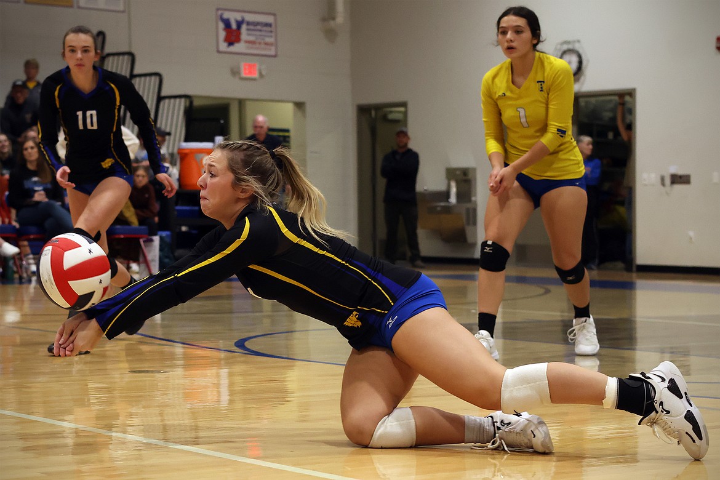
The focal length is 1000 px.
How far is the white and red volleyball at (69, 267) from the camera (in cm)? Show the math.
Opposite edges: (74, 232), (74, 310)
True size ~ 23.9 cm
Apparent size = 310 - 232 = 78 px
Depth = focal length * true size / apparent size = 1000 * 23.9 / 78 = 306.4 cm
